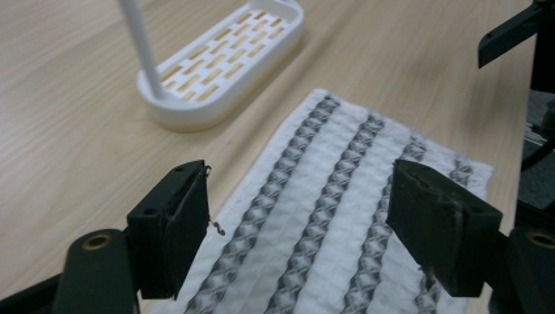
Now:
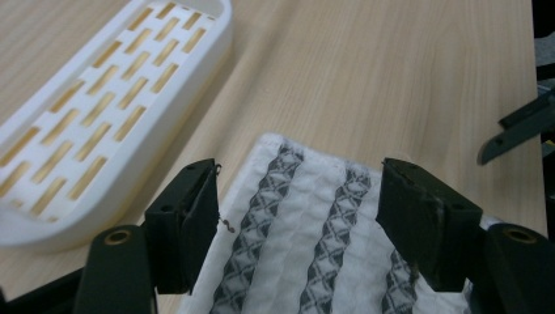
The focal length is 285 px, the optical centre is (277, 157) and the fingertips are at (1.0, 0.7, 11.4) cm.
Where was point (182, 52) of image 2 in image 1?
[268, 38]
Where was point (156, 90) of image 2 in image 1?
[250, 56]
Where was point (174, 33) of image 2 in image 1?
[264, 28]
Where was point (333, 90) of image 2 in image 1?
[366, 74]
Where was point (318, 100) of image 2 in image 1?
[355, 77]
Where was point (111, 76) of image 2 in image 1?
[224, 46]
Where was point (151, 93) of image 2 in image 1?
[247, 57]
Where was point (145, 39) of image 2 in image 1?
[246, 29]
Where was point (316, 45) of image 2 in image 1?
[357, 47]
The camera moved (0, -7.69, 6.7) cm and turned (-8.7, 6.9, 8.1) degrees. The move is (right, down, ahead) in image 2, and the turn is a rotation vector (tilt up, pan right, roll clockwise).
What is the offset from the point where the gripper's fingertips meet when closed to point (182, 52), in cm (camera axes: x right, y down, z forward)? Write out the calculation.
In image 1: (268, 38)
Lens distortion: small
Corrected for the turn = (268, 38) rotated by (8.7, -6.9, -8.1) degrees = (210, -14)
Shift in y = -14 − 52 = -66 px
Pixels from centre = -14 − 157 = -171 px
Depth = (focal length × move down − pixels from centre × move ahead) / shift = (285 × (-7.69) − (-171) × 6.7) / (-66) = (-2191.65 − (-1145.7)) / (-66) = -1045.95 / (-66) = 15.8 cm
Right of the camera = (x − centre x) × depth / focal length = (182 − 277) × 15.8 / 285 = -5.3 cm
Down from the camera = (y − centre y) × depth / focal length = (52 − 157) × 15.8 / 285 = -5.8 cm
Offset = (right, down, depth) − fingertips = (-5.3, -5.8, 15.8) − (1.0, 0.7, 11.4) = (-6.3, -6.5, 4.4) cm
Is that point where the fingertips would close? no
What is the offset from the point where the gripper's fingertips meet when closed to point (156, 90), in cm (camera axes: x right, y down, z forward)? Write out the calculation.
In image 1: (250, 56)
Lens distortion: small
Corrected for the turn = (250, 56) rotated by (8.7, -6.9, -8.1) degrees = (193, 9)
Shift in y = 9 − 90 = -81 px
Pixels from centre = 9 − 157 = -148 px
Depth = (focal length × move down − pixels from centre × move ahead) / shift = (285 × (-7.69) − (-148) × 6.7) / (-81) = (-2191.65 − (-991.6)) / (-81) = -1200.05 / (-81) = 14.8 cm
Right of the camera = (x − centre x) × depth / focal length = (156 − 277) × 14.8 / 285 = -6.3 cm
Down from the camera = (y − centre y) × depth / focal length = (90 − 157) × 14.8 / 285 = -3.5 cm
Offset = (right, down, depth) − fingertips = (-6.3, -3.5, 14.8) − (1.0, 0.7, 11.4) = (-7.3, -4.2, 3.4) cm
Is that point where the fingertips would close? no
